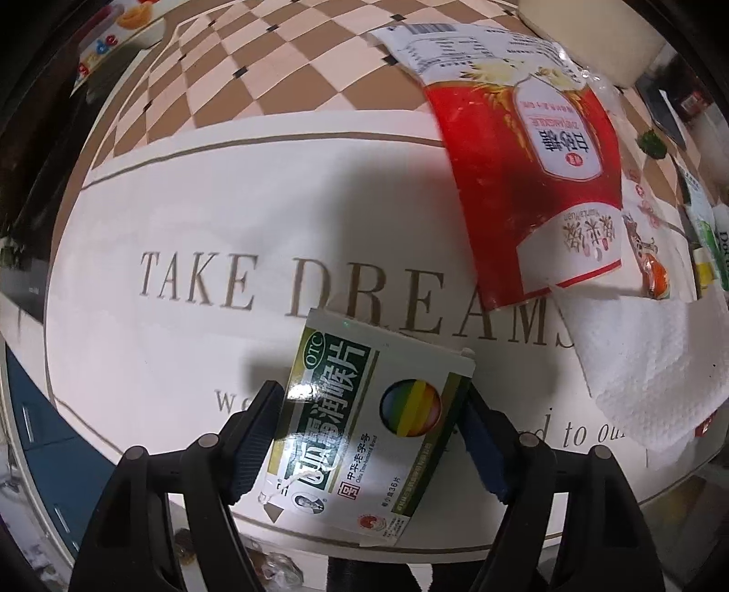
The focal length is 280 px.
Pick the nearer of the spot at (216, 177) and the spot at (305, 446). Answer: the spot at (305, 446)
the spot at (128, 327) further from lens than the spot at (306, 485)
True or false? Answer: true
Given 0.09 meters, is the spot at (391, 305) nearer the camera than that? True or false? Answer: false
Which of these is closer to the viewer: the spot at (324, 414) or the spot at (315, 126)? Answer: the spot at (324, 414)
